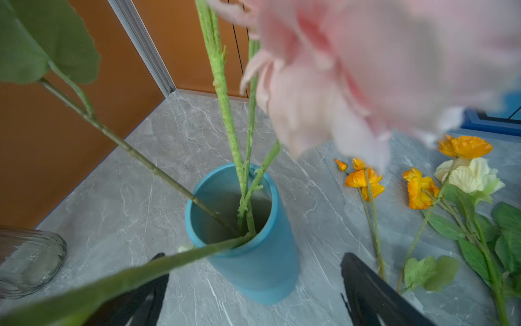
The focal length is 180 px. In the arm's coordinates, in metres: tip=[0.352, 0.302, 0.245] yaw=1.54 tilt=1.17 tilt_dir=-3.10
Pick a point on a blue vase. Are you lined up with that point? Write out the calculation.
Blue vase: at (259, 266)
Going straight down, the gripper lands at: (271, 286)
Gap right in the image ≈ -0.003 m
Gap up in the image ≈ 0.006 m
Image right, in the arm's axes = (cos(yaw), sin(yaw)) = (cos(1.54), sin(1.54)) = (0.031, 1.000)
Image up, in the arm's axes = (-sin(yaw), cos(yaw)) = (-1.000, 0.031)
Move = gap right × image right + gap up × image up = -0.003 × (0.031, 1.000) + 0.006 × (-1.000, 0.031) = (-0.006, -0.003) m
Target = tip + move = (0.352, 0.302) + (-0.006, -0.003) = (0.346, 0.299) m
Length of the move = √((-0.006)² + (-0.003)²) = 0.007 m
Lined up (within 0.02 m)? 0.007 < 0.02, so yes
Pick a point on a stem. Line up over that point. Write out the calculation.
Stem: at (369, 190)
Going straight down, the gripper lands at: (271, 286)
Gap right in the image ≈ 0.171 m
Gap up in the image ≈ 0.136 m
Image right, in the arm's axes = (cos(yaw), sin(yaw)) = (cos(1.54), sin(1.54)) = (0.031, 1.000)
Image up, in the arm's axes = (-sin(yaw), cos(yaw)) = (-1.000, 0.031)
Move = gap right × image right + gap up × image up = 0.171 × (0.031, 1.000) + 0.136 × (-1.000, 0.031) = (-0.131, 0.175) m
Target = tip + move = (0.352, 0.302) + (-0.131, 0.175) = (0.221, 0.477) m
Length of the move = √((-0.131)² + 0.175²) = 0.219 m
Lined up before the move (within 0.02 m)? 0.219 ≥ 0.02, so no
